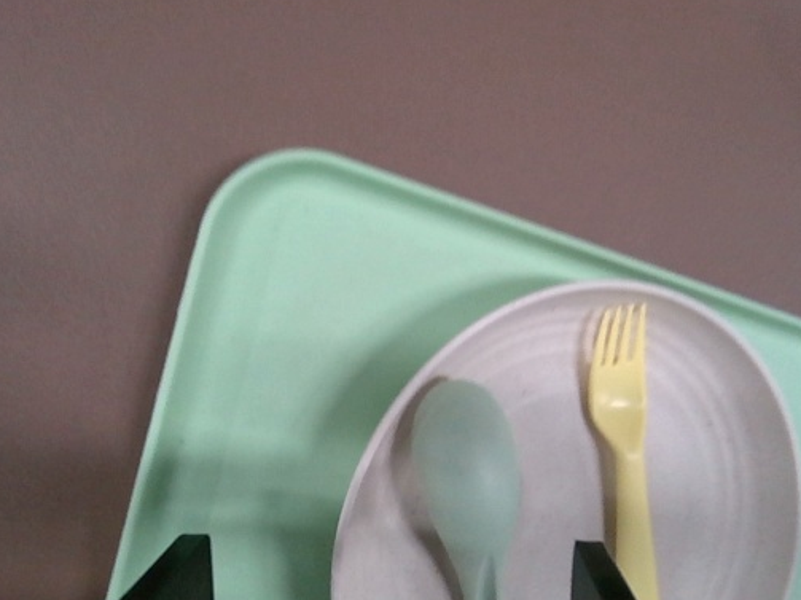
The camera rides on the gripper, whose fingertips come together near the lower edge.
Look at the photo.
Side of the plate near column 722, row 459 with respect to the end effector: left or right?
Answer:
right
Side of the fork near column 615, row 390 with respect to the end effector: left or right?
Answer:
right
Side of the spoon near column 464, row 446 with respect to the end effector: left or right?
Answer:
right
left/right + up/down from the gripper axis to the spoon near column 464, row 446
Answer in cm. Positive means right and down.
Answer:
(2.0, -2.8)
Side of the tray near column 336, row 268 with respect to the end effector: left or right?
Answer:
left
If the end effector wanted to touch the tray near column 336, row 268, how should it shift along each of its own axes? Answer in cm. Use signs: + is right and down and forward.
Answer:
(-2.1, -8.3, 4.8)
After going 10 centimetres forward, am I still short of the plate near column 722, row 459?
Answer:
Nope.
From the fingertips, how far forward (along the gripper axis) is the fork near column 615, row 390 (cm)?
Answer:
6.8
